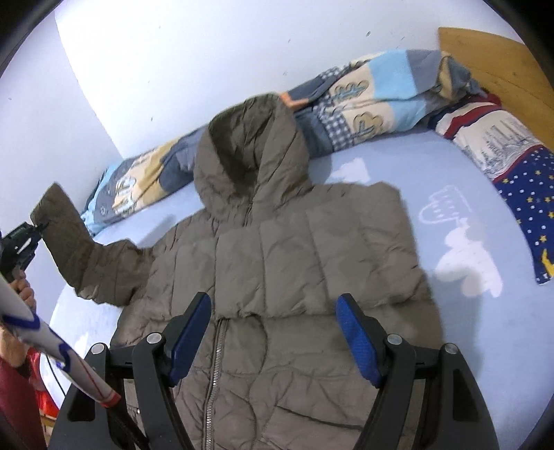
Looking at this photo, what's the depth of the point at <262, 204>?

Roughly 384 mm

Need depth of the point at <167, 340> from the camera.

Roughly 67 mm

Estimate the extra distance from the camera to the point at <118, 298> compared with the point at <384, 316>.

Roughly 141 mm

Give the depth of the point at <279, 212> relative to the camera.

Roughly 372 mm

In terms of depth, which comes first from the camera: the point at <289, 105> or the point at <184, 255>?

The point at <184, 255>

